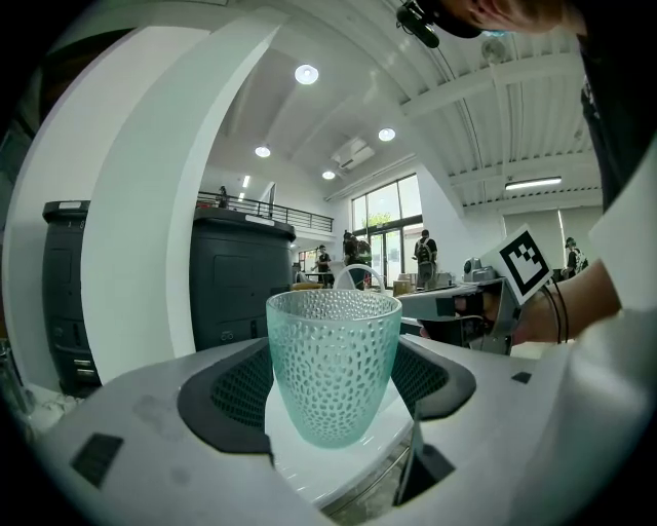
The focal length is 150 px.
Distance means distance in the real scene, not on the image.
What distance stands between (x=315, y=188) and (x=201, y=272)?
23.474ft

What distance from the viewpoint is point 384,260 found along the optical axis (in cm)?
581.9

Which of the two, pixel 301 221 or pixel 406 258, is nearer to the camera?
pixel 406 258

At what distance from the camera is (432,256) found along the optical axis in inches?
122.21

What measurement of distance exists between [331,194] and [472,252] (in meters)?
6.163

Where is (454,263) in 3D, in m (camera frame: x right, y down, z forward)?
(3.575, 0.003, 3.802)

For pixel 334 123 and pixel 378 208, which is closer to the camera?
pixel 334 123

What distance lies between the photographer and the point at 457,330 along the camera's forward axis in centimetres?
16.9

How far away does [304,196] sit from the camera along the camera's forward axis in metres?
6.406

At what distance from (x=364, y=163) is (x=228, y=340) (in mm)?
6882

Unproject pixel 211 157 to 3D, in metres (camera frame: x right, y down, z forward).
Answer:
(-4.037, -3.603, 3.896)

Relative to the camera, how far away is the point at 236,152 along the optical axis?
13.809ft

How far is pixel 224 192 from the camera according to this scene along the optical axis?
5.012m

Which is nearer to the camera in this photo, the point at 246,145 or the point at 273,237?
the point at 273,237

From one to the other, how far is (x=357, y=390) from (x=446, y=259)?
5179 mm

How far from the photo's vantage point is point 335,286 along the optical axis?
591 millimetres

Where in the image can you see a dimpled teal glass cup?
(335, 365)

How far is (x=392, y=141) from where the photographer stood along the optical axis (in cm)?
431.9
